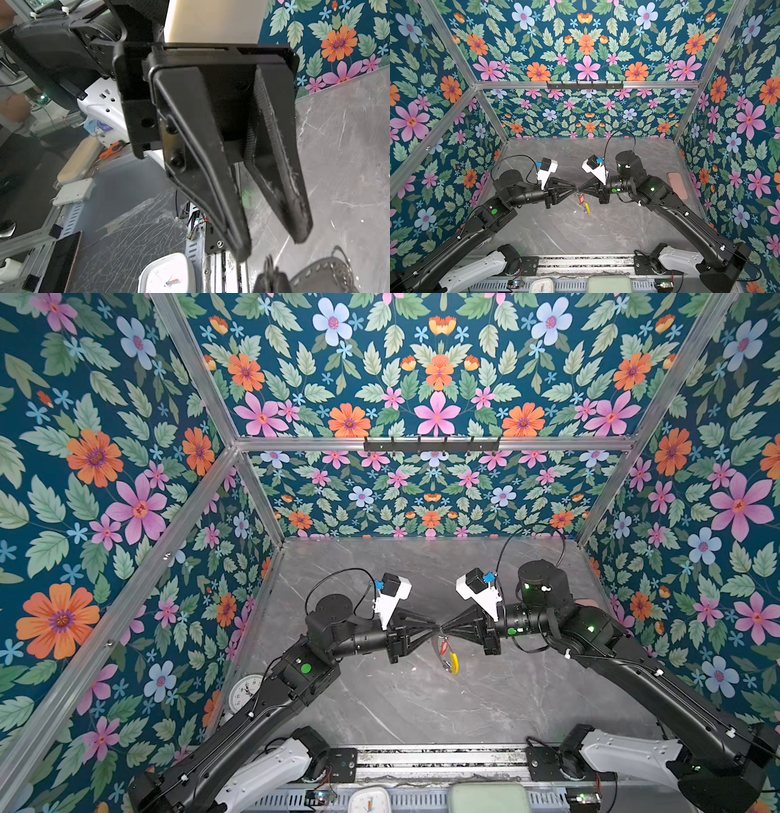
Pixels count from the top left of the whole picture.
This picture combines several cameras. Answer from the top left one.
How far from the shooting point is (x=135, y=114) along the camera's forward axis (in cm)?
14.2

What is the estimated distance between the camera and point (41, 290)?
67.3cm

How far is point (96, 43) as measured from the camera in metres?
0.24

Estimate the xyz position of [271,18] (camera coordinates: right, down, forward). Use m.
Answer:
(0.190, -0.306, 0.599)

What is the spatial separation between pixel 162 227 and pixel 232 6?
1.811 feet

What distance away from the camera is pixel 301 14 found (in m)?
0.58

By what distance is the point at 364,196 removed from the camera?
0.40 metres

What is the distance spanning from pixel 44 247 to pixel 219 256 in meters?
0.50

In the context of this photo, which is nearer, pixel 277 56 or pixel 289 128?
pixel 289 128

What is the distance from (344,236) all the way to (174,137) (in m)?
0.39

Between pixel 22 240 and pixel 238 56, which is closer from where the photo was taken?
pixel 238 56

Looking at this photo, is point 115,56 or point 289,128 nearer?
point 289,128

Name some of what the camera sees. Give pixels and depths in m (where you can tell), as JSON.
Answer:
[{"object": "square white clock", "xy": [166, 290], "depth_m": 0.468}, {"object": "keyring", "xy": [340, 275]}]

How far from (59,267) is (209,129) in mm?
705

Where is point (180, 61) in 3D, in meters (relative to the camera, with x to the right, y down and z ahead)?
(-0.005, -0.038, 0.124)

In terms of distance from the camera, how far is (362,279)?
32.8cm

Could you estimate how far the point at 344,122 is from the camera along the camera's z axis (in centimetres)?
52.2

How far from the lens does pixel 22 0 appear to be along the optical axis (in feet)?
2.04
